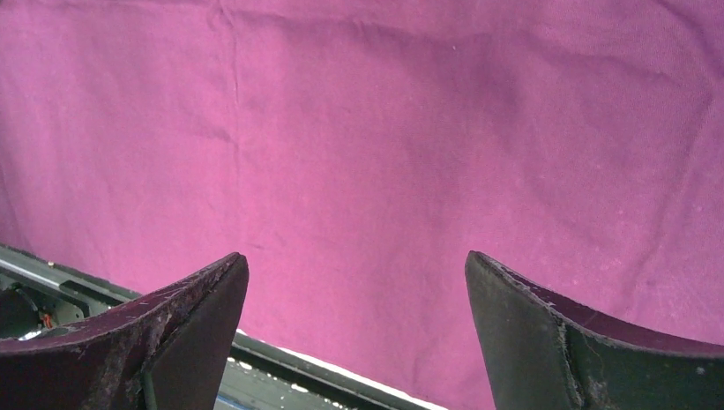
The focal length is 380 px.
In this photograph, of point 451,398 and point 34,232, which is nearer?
point 451,398

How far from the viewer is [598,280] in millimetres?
244

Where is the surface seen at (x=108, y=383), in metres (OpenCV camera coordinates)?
(-0.045, 0.031, 0.067)

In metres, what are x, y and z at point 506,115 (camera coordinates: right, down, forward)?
(0.088, -0.054, 0.231)

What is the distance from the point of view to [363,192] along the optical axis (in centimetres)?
28.2

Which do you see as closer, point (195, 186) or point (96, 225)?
point (195, 186)

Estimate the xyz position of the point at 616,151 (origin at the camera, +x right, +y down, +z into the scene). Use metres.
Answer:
(0.147, -0.031, 0.217)

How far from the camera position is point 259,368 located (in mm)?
397

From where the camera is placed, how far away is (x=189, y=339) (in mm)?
97

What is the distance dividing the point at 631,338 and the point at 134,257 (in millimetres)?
440

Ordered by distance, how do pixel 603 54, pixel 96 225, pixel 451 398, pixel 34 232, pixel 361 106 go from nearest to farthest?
pixel 603 54 < pixel 361 106 < pixel 451 398 < pixel 96 225 < pixel 34 232

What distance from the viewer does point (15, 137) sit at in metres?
0.401

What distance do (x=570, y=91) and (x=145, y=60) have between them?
31.5 cm

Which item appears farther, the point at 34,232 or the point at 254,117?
the point at 34,232

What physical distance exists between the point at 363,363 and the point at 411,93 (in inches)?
9.21

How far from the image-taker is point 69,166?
15.23 inches

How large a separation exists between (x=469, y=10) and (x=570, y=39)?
58 millimetres

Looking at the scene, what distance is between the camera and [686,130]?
202 mm

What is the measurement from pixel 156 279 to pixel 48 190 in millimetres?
156

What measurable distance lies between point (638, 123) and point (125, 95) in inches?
15.05

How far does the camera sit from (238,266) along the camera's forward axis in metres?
0.137

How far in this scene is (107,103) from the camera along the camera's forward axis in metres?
0.341

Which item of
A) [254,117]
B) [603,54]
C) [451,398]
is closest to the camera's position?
[603,54]
